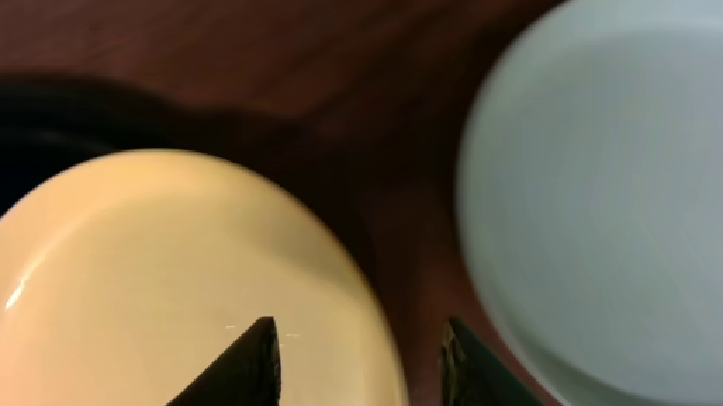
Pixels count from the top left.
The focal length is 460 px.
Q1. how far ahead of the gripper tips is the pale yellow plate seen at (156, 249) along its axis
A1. approx. 100 mm

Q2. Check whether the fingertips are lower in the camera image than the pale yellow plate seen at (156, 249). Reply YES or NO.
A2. YES

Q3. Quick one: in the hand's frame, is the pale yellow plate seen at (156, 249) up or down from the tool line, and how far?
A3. 36 mm down

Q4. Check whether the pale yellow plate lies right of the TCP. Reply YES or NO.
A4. NO

